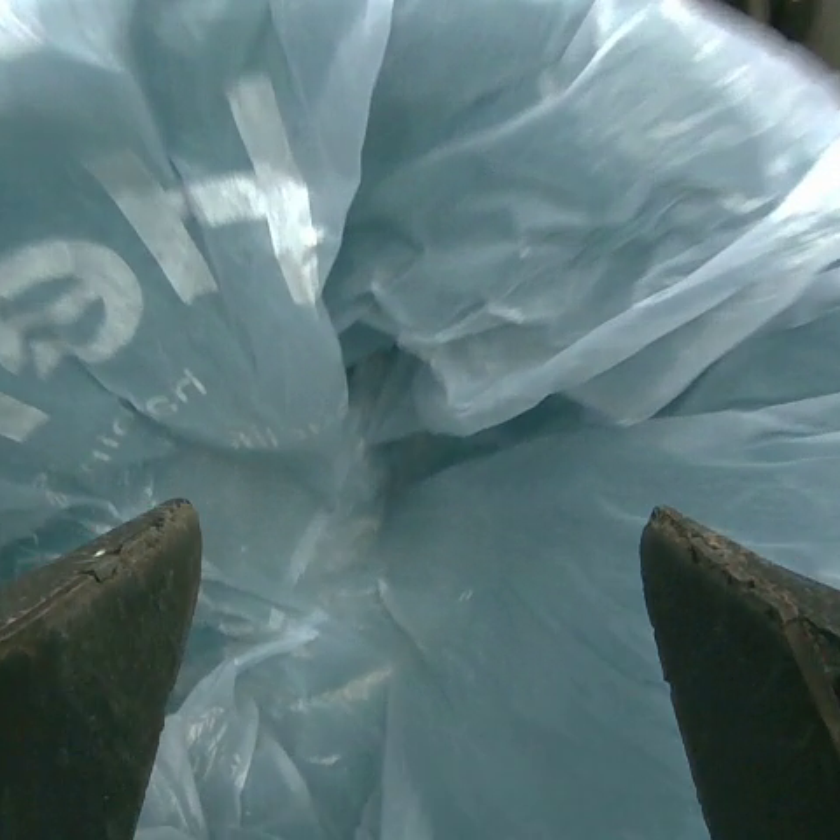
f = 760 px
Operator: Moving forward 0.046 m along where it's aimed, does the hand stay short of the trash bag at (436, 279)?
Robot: yes
